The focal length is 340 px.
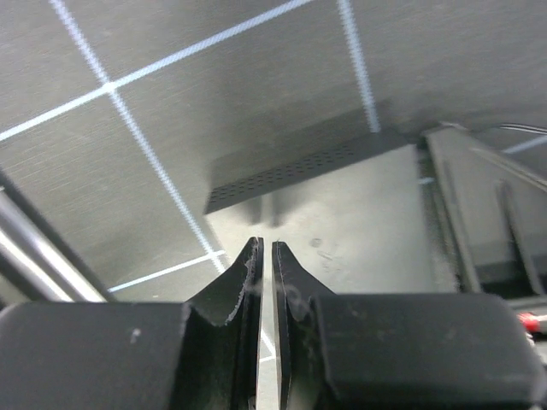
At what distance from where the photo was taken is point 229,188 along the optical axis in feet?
0.57

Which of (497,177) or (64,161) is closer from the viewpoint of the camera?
(497,177)

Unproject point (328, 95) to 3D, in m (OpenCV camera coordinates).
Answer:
(0.025, -0.052, 0.157)

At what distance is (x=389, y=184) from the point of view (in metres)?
0.16

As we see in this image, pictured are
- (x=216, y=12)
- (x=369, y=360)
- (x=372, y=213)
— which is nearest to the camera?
(x=369, y=360)

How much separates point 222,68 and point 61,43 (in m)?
0.07

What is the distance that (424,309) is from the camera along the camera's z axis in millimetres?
33

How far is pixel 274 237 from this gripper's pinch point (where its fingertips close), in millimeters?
21

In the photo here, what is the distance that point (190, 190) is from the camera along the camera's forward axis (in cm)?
17.7

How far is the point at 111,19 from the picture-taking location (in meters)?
0.14

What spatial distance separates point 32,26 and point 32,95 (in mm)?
29

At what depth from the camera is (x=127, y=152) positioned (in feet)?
0.54

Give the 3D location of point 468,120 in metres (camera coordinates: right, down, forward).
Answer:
(0.097, -0.043, 0.166)

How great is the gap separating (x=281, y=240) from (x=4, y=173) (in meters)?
0.14

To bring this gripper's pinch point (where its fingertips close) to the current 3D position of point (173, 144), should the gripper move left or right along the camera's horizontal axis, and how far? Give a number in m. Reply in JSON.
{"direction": "left", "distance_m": 0.046}

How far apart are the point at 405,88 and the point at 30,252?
0.726 ft

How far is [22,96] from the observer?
0.494ft

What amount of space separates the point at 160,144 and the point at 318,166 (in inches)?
3.08

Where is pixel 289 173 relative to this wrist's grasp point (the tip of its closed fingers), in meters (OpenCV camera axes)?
(0.011, -0.034, 0.016)

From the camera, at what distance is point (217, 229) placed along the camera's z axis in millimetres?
165

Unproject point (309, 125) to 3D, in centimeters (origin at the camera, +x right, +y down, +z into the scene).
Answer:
(1.7, -4.0, 16.3)

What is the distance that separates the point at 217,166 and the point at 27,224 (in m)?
0.11

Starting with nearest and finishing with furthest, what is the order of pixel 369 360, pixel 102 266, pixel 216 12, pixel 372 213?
1. pixel 369 360
2. pixel 216 12
3. pixel 372 213
4. pixel 102 266

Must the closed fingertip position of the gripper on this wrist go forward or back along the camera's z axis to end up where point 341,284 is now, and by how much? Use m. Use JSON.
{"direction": "forward", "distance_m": 0.033}

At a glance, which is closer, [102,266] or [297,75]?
[297,75]

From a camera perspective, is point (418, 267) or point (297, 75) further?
point (418, 267)

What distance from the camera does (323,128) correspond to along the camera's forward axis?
0.539 ft
